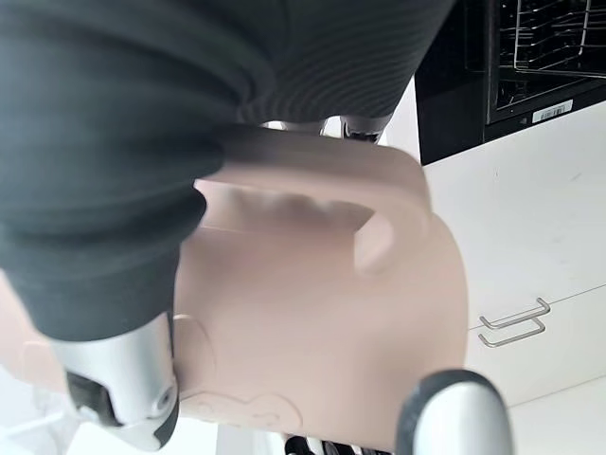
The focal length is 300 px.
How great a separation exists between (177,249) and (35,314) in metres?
0.032

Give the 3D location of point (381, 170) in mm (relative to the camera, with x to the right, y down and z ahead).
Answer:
(22, -17, 71)

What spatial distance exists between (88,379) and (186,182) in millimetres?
51

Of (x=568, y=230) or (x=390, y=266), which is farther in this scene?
(x=568, y=230)

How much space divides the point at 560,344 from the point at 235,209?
967 mm

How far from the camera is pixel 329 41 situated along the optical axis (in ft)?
0.202

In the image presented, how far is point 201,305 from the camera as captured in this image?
0.311ft

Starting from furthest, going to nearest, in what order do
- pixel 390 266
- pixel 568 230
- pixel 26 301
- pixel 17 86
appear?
1. pixel 568 230
2. pixel 390 266
3. pixel 26 301
4. pixel 17 86

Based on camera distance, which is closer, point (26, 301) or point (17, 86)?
point (17, 86)

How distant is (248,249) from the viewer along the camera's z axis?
9.9cm

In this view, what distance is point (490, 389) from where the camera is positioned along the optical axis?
7.1cm

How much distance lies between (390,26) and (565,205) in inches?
24.24

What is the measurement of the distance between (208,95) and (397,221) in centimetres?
5.2

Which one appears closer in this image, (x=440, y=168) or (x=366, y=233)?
(x=366, y=233)

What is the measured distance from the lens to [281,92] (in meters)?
0.072

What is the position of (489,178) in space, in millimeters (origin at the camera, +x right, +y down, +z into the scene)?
(310, -99, 459)

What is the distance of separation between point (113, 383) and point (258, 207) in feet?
0.204

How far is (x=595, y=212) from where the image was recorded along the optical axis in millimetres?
499

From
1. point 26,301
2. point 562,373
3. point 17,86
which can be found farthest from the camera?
point 562,373

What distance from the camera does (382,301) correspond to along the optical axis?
91 millimetres

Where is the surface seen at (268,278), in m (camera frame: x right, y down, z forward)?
(-0.006, 0.011, 0.096)

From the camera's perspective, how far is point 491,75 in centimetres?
38.0

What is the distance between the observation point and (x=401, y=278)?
0.090 m
